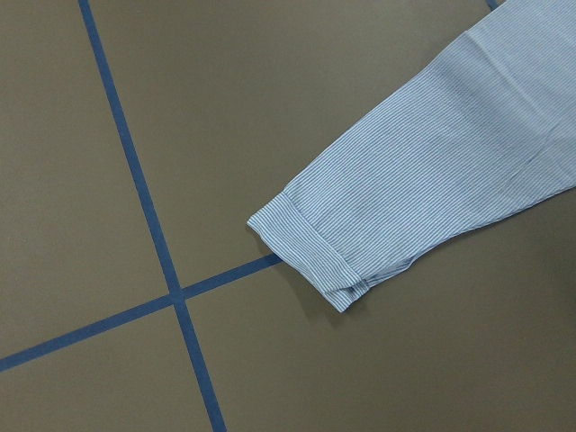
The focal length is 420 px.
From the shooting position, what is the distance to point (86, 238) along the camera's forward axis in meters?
0.37

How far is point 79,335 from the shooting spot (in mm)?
346

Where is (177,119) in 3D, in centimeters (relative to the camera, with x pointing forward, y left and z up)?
(40.0, 10.6, 9.5)

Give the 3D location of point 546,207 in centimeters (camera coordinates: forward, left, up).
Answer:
(37.8, -23.4, 1.0)

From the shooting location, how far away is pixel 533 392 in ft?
1.10

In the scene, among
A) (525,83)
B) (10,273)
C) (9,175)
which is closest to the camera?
(10,273)

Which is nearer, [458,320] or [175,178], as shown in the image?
[458,320]

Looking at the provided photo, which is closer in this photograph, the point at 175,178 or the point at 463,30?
the point at 175,178

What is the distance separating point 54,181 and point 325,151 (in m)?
0.25

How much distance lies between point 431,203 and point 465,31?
7.71 inches

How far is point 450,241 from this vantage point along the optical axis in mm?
370

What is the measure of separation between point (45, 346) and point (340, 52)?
0.38m

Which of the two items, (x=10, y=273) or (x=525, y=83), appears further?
(x=525, y=83)

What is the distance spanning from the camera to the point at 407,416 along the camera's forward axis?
33.1 cm

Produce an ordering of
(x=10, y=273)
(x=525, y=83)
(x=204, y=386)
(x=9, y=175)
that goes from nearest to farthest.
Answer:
(x=204, y=386)
(x=10, y=273)
(x=9, y=175)
(x=525, y=83)

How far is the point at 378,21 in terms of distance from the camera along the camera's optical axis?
0.43m

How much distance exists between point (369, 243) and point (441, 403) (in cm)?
14.0

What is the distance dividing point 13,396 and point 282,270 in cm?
23.9

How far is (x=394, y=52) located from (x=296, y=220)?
20.4cm

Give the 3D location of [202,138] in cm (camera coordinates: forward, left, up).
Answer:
(39.5, 8.2, 7.6)

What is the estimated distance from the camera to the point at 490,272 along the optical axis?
362 mm

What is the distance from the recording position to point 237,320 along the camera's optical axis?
350 mm

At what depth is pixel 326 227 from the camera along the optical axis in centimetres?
36.6
